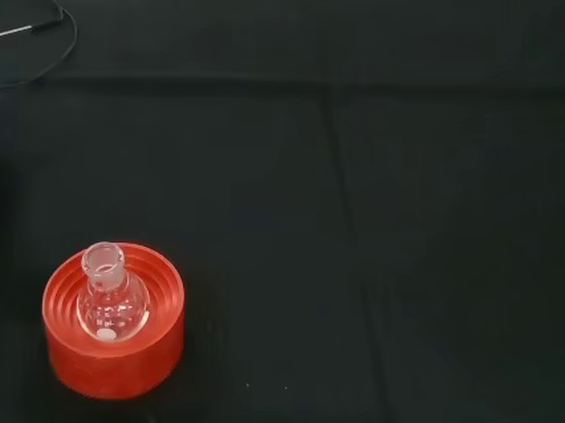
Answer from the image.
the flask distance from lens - 52.9 cm
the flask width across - 4.5 cm
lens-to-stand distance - 52.2 cm
